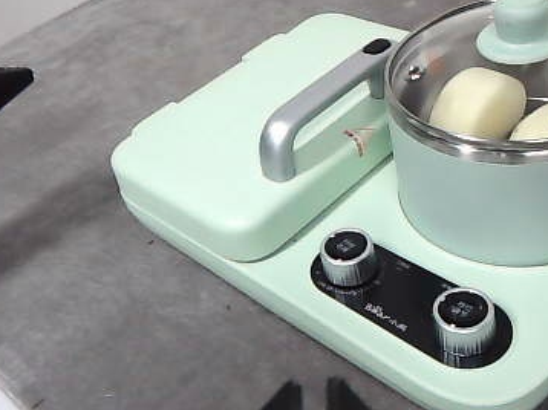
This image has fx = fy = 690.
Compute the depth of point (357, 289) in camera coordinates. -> 0.414 m
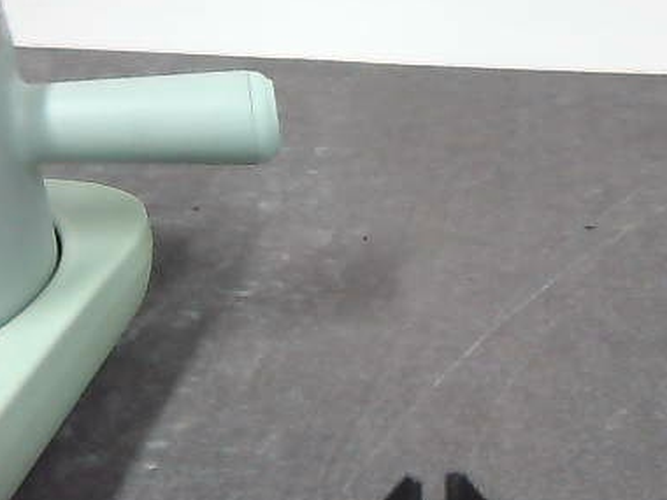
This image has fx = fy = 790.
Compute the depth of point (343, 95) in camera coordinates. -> 0.637 m
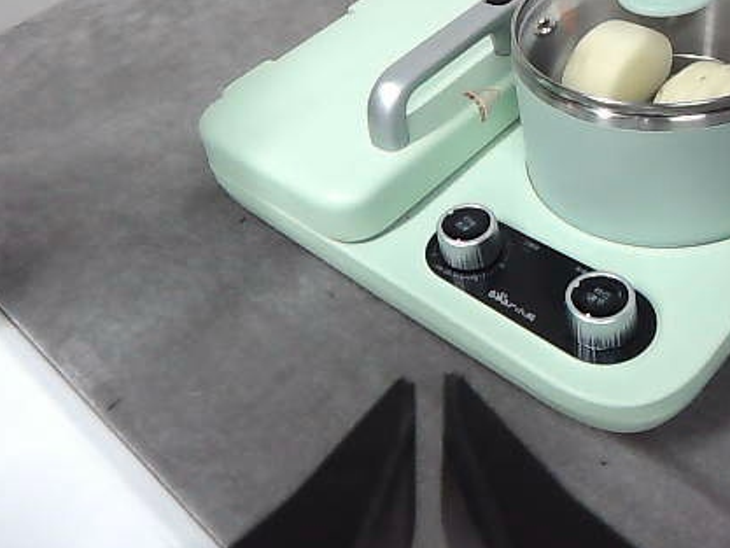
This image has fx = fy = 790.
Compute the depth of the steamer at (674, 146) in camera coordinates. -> 0.351 m
